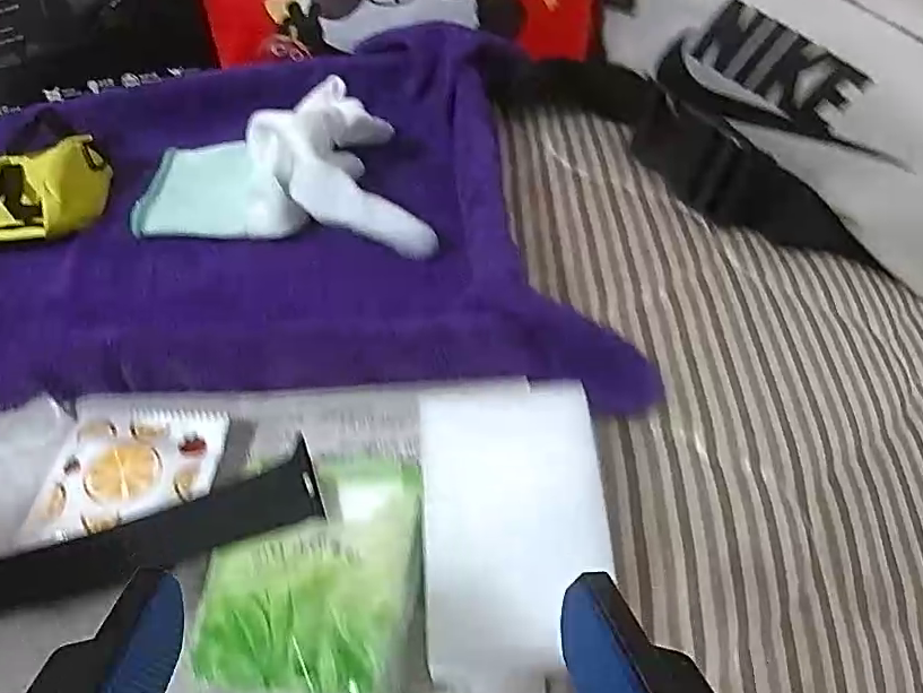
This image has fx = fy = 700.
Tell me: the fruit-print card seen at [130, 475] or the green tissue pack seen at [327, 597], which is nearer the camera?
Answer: The green tissue pack.
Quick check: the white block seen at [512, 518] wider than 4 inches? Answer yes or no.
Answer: No.
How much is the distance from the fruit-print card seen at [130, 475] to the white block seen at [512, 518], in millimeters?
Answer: 128 millimeters.
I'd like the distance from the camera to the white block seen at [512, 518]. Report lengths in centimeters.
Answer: 18.2 centimeters.
